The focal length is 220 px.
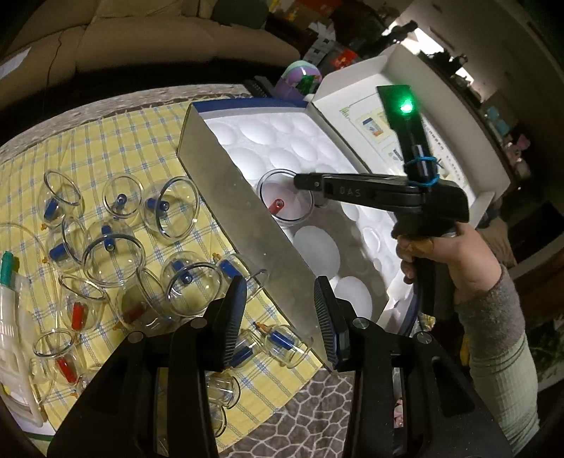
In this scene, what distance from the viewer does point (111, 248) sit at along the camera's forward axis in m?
0.19

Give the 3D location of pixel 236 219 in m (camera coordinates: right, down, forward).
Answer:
(-0.052, -0.010, 0.257)

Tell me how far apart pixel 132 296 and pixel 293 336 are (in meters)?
0.21

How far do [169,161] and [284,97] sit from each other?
428 millimetres

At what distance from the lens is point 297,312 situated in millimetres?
252

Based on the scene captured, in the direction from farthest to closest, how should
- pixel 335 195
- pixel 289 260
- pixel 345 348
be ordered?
pixel 289 260
pixel 335 195
pixel 345 348

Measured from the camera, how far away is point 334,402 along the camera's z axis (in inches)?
9.66

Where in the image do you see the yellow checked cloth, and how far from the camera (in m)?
[140,140], 0.286 m

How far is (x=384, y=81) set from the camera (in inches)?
16.03

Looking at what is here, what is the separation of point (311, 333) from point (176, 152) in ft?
1.11

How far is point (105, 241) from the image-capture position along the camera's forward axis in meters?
0.18

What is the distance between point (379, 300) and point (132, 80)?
40.05 inches

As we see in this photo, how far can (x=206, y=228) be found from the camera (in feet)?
0.93

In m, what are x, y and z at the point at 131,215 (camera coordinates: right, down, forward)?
(-0.193, -0.016, 0.235)

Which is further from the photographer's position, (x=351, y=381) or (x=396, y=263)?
(x=396, y=263)

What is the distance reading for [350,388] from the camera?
0.883ft

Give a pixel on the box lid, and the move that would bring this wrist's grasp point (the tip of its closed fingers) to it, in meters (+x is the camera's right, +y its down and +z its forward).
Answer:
(365,97), offset (0.193, -0.329, 0.269)

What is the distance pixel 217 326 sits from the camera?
3.05 inches
